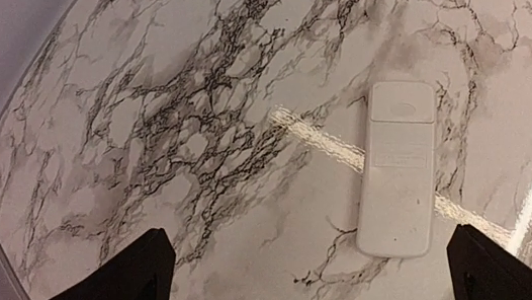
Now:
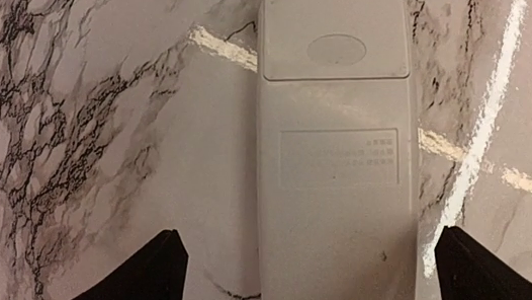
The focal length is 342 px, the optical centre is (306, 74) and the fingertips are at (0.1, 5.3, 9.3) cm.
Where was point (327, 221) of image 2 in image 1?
[394, 183]
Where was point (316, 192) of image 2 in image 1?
[390, 169]
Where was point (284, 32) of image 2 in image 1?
[380, 101]
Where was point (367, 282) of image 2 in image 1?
[409, 213]
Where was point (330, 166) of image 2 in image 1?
[397, 158]
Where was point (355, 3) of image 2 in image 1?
[412, 90]
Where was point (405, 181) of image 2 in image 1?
[429, 167]
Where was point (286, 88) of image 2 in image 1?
[380, 125]
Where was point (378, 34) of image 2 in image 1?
[421, 104]
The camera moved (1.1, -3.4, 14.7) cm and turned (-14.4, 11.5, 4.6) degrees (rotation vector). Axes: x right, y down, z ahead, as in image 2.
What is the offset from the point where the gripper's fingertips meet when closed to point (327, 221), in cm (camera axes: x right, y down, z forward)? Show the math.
In image 1: (394, 183)
Lens distortion: small
With the camera's turn undone = (394, 183) rotated by (14.4, -11.5, -4.6) degrees = (325, 87)
Disparity in y = 87 - 221 = -134 px
Pixels from centre = 87 - 74 = 13 px
Depth = (focal length · move down - pixels from centre · move ahead) / disparity = (342 · (-3.4) - 13 · 14.7) / (-134) = (-1162.8 - 191.1) / (-134) = -1353.9 / (-134) = 10.1 cm
Right of the camera ≈ 0.7 cm
Down from the camera ≈ 4.7 cm
Offset = (right, down, depth) - fingertips = (0.7, 4.7, 10.1) - (0.1, 5.3, 9.3) = (0.6, -0.6, 0.8) cm
Between the fingers? maybe
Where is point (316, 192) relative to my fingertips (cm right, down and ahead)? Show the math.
In image 1: (390, 169)
Lens distortion: small
With the camera's turn undone = (390, 169) rotated by (14.4, -11.5, -4.6) degrees = (321, 75)
Disparity in y = 75 - 192 = -117 px
Pixels from centre = 75 - 74 = 1 px
Depth = (focal length · move down - pixels from centre · move ahead) / disparity = (342 · (-3.4) - 1 · 14.7) / (-117) = (-1162.8 - 14.7) / (-117) = -1177.5 / (-117) = 10.1 cm
Right of the camera ≈ 0.3 cm
Down from the camera ≈ 3.6 cm
Offset = (right, down, depth) - fingertips = (0.3, 3.6, 10.1) - (0.1, 5.3, 9.3) = (0.2, -1.7, 0.8) cm
Between the fingers? maybe
